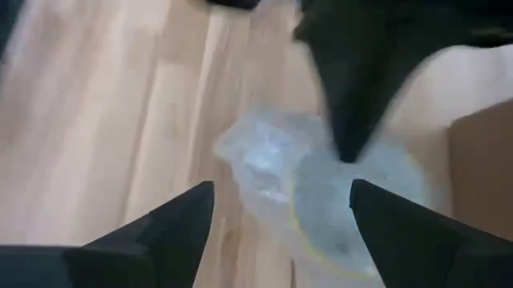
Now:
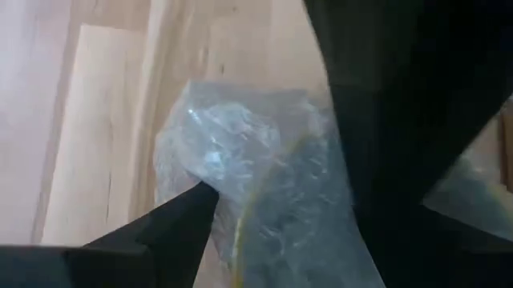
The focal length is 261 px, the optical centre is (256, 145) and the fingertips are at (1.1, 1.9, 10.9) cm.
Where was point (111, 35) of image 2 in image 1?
[178, 69]
